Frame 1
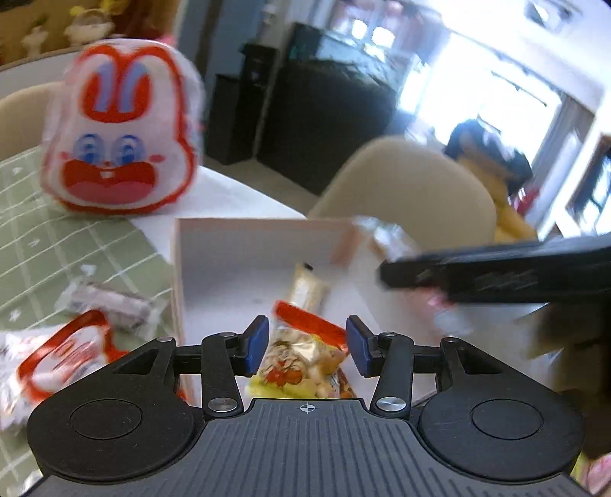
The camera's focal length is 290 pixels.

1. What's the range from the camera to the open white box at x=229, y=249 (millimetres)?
259 millimeters.
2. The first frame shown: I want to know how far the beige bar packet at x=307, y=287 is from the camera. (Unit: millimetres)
270 millimeters.
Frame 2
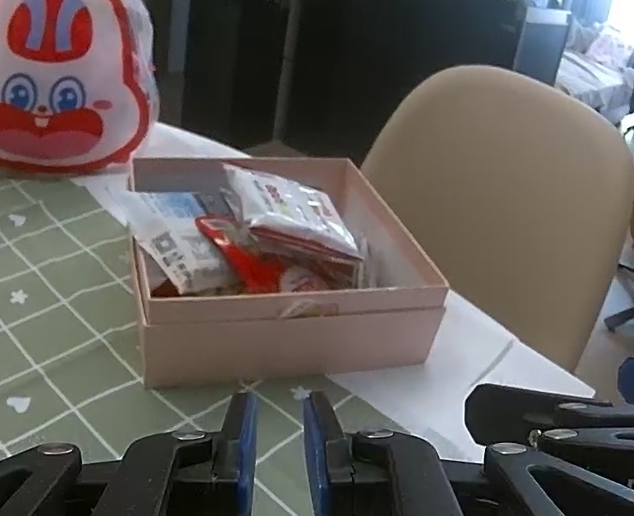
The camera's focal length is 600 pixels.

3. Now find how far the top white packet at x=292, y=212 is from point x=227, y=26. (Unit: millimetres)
2181 millimeters.
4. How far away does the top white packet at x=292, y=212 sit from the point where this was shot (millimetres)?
412 millimeters.
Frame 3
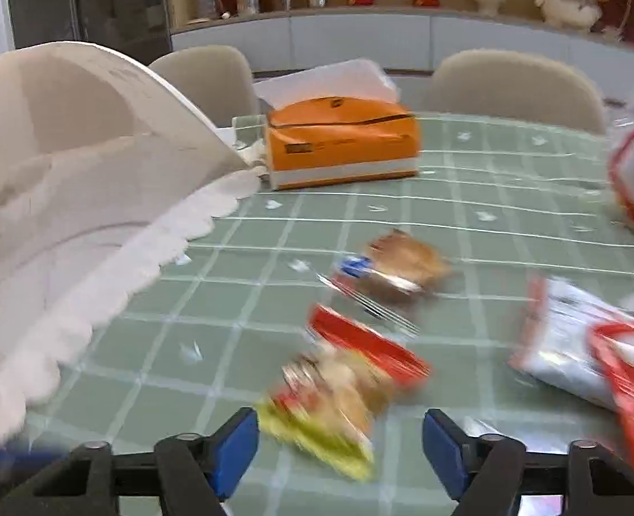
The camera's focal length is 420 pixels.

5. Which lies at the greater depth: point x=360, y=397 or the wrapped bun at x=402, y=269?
The wrapped bun at x=402, y=269.
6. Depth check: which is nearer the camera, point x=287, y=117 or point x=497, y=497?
Point x=497, y=497.
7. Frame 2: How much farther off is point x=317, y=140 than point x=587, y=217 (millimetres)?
1953 millimeters.
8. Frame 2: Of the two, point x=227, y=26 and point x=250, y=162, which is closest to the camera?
Point x=250, y=162.
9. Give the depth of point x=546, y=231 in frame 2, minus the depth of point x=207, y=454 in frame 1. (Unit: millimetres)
698 millimeters.
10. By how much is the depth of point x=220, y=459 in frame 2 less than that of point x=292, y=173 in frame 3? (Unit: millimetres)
320 millimeters.
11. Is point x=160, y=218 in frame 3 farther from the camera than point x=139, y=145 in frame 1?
Yes.
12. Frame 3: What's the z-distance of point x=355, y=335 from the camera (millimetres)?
226 millimeters.
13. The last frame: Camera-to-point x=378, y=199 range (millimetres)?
403 millimeters.
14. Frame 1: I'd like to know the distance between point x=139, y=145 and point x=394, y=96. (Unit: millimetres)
1753 millimeters.
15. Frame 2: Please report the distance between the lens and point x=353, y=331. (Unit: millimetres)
387 millimeters.
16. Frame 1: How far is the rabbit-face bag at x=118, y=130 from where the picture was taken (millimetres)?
230 millimeters.
